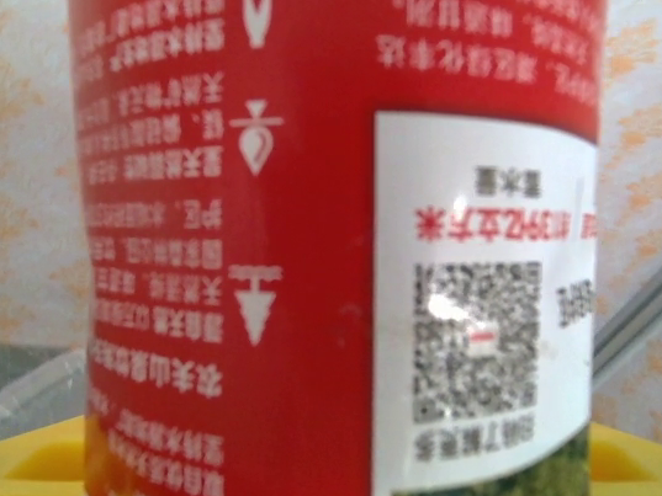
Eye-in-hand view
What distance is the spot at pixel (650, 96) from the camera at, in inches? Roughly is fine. I'd say 19 in.
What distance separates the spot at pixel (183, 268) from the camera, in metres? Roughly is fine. Approximately 0.05 m.
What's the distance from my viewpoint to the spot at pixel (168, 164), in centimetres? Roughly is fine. The spot at pixel (168, 164) sits about 5 cm away.
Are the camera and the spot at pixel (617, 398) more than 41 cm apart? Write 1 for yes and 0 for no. 1
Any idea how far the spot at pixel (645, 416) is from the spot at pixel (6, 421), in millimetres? Roughly 752 mm.
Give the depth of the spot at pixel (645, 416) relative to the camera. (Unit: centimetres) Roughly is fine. Around 67 cm.
